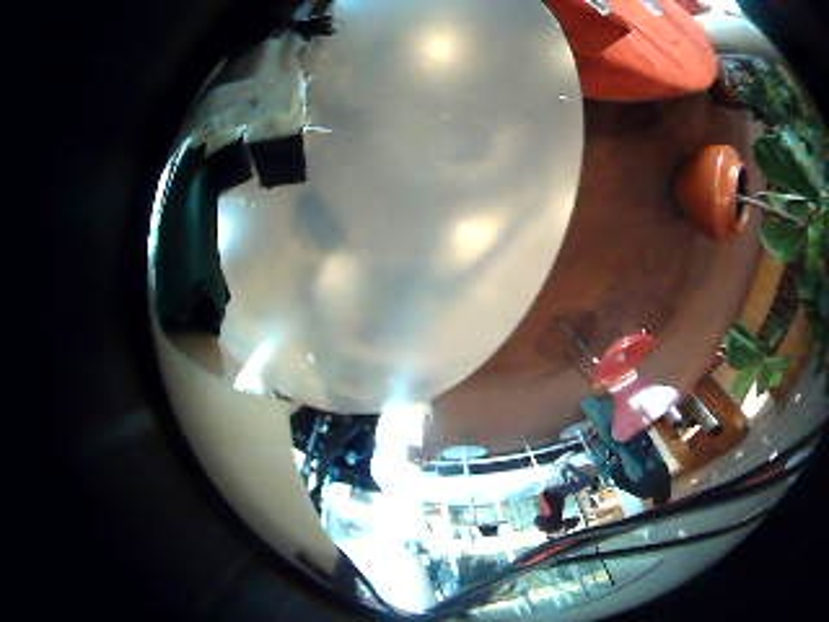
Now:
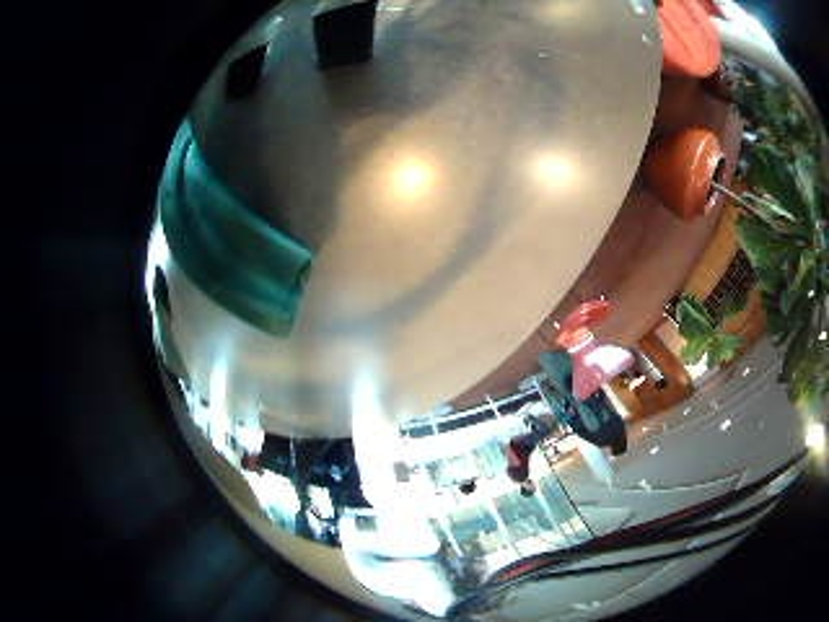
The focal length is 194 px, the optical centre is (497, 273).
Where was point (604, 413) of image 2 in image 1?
[649, 462]
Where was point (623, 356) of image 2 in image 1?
[671, 396]
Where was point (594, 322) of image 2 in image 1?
[636, 356]
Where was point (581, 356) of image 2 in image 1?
[625, 397]
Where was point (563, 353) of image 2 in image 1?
[606, 395]
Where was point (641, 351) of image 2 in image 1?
[697, 397]
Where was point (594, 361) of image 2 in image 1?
[640, 403]
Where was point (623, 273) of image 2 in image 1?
[669, 309]
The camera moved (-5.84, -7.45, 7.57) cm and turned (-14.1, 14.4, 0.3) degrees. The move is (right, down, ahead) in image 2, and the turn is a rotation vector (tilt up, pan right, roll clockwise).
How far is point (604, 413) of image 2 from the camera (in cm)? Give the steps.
Match in image 1: (649, 462)
Lens distortion: too large to triangulate
Depth ~ 166.0 cm
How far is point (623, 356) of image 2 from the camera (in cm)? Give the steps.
Match in image 1: (671, 396)
Lens distortion: too large to triangulate
Depth ~ 108.7 cm
